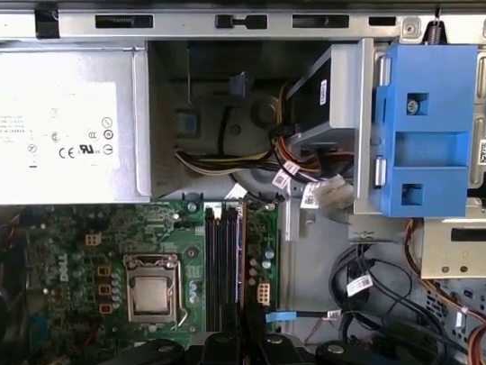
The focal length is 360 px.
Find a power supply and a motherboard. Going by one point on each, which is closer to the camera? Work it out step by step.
Power supply: at (32, 126), depth ≈ 18.0 cm
Motherboard: at (68, 262), depth ≈ 33.6 cm
Comparison: 18.0 < 33.6
Answer: power supply
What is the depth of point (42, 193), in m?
0.185
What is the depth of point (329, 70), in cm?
17.8
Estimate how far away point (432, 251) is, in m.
0.186
